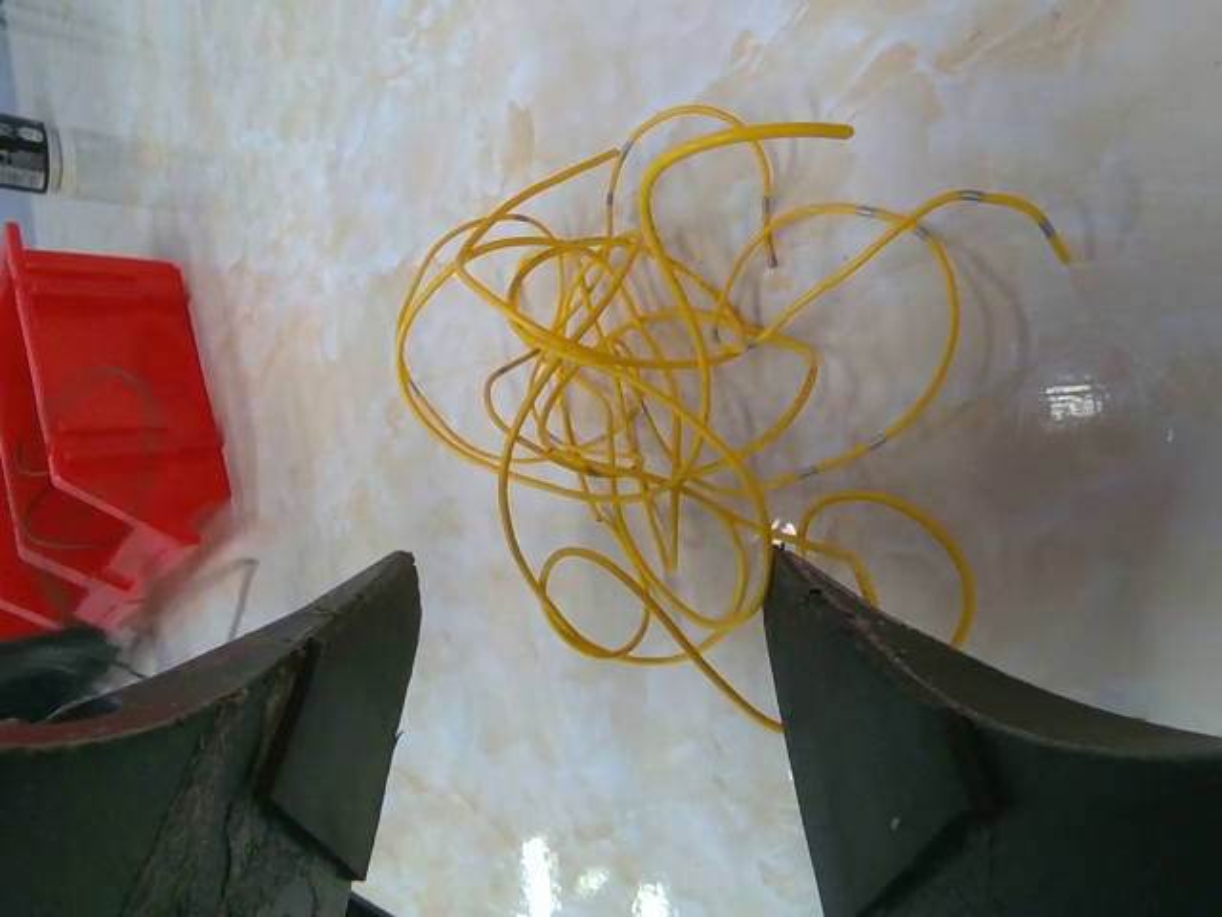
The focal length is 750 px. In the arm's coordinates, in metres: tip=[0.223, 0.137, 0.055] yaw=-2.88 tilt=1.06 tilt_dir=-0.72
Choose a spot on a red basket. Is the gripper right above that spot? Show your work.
Red basket: at (111, 467)
Spot straight below the gripper: (726, 540)
Error right in the picture ≈ -0.304 m
Error up in the picture ≈ 0.007 m
Picture right, in the arm's axes = (cos(yaw), sin(yaw)) = (cos(-2.88), sin(-2.88)) = (-0.966, -0.259)
Picture up, in the arm's axes = (-sin(yaw), cos(yaw)) = (0.259, -0.966)
Move = error right · picture right + error up · picture up = -0.304 · (-0.966, -0.259) + 0.007 · (0.259, -0.966) = (0.295, 0.072) m
New position = tip + move = (0.223, 0.137) + (0.295, 0.072) = (0.518, 0.209) m
Distance to move = √(0.295² + 0.072²) = 0.304 m
Lined up (within 0.02 m)? 0.304 ≥ 0.02, so no
